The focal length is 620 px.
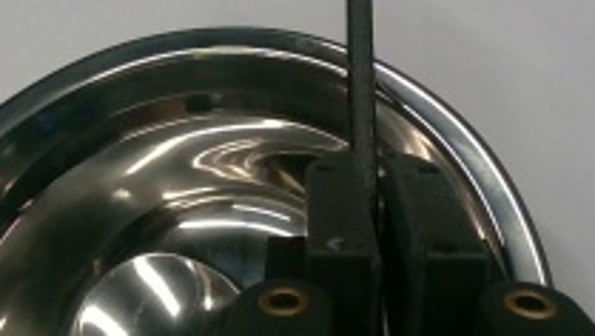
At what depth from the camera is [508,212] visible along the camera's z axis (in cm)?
12.1

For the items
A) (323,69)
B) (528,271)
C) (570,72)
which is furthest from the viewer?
(570,72)

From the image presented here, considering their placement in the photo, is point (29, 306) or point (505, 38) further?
point (505, 38)

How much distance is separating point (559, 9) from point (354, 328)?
0.578 ft

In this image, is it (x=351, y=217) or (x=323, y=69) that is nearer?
(x=351, y=217)

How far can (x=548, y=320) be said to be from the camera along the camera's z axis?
0.066 metres

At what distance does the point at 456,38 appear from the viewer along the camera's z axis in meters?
0.210

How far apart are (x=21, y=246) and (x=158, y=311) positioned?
35 mm

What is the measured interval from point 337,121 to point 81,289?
74mm

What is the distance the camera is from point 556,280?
0.543 ft

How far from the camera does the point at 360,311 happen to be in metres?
0.076

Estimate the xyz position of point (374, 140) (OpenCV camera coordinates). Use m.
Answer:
(0.013, -0.005, 0.107)

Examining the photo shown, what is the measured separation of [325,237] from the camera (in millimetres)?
78

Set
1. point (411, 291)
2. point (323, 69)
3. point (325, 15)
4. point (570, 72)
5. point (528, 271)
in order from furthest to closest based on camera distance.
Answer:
point (325, 15) → point (570, 72) → point (323, 69) → point (528, 271) → point (411, 291)

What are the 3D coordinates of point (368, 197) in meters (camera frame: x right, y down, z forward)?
(0.011, 0.005, 0.098)

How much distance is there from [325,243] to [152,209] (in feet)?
0.298

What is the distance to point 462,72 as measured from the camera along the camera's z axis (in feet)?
0.665

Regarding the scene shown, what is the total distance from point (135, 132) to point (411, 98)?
7.0 cm

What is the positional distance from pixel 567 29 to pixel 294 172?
0.384 feet

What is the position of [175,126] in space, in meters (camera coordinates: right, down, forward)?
(-0.030, -0.010, 0.155)

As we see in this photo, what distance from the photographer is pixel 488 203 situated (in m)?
0.123

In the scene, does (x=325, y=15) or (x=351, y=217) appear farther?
(x=325, y=15)

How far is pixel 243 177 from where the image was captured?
0.157m
